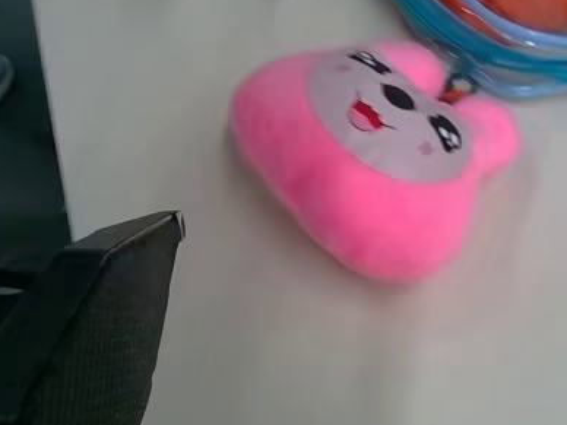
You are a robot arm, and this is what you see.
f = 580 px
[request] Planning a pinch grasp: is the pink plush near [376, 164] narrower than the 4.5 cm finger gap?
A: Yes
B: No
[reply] B
